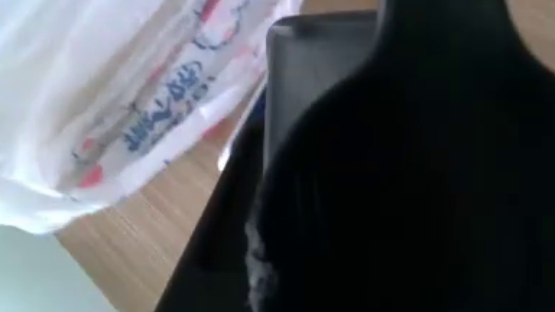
Question: Which is closer to the camera if you compare the bag at column 123, row 65 and point column 20, row 15?
Answer: point column 20, row 15

Question: depth from camera for point column 114, row 221
Answer: 425 mm

Question: Now find how far the bag at column 123, row 65 is from point column 31, row 143.
Answer: 110 mm

Question: How far away from the viewer does point column 0, row 213 sit?
Answer: 362 mm

Question: Between point column 81, row 49 and point column 204, row 80, what's the distance?
Answer: 119 mm

Question: Depth reading at point column 81, row 49?
Answer: 443 mm

Question: How far from point column 114, row 221 is point column 20, row 15?
Answer: 182 mm

